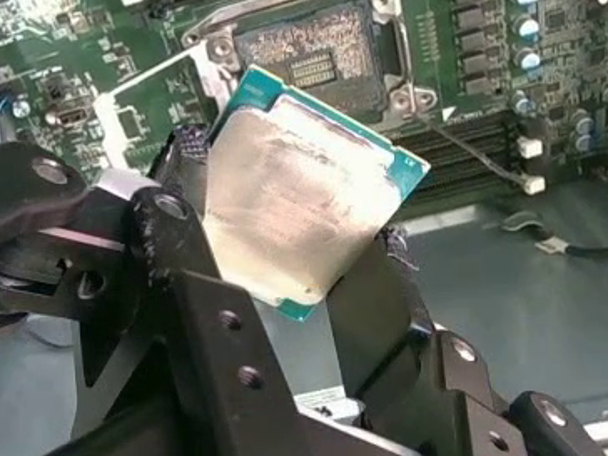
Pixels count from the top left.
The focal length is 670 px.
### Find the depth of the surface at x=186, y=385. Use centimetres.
Roughly 7.7 centimetres

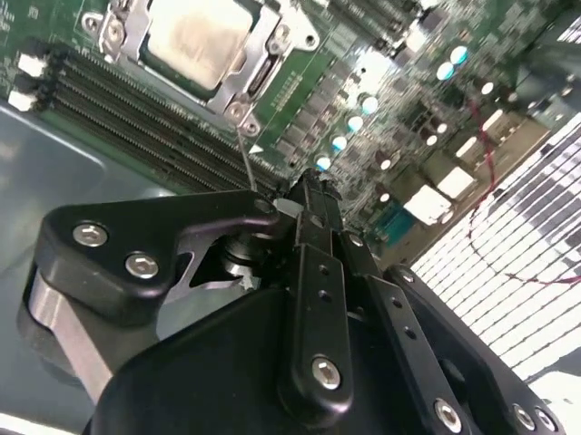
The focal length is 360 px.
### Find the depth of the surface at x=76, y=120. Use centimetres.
Roughly 20.0 centimetres

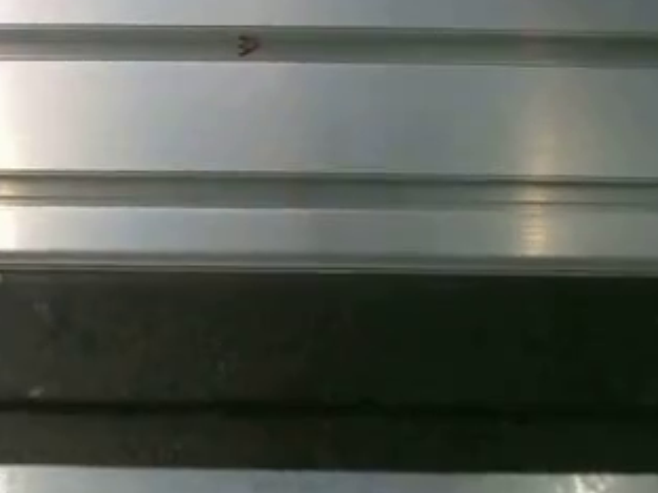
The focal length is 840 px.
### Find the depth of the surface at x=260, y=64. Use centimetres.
Roughly 23.5 centimetres

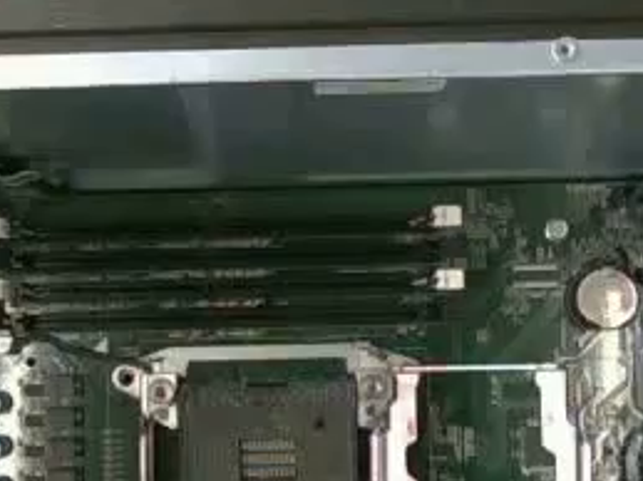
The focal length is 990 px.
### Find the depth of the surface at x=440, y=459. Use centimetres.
Roughly 32.8 centimetres

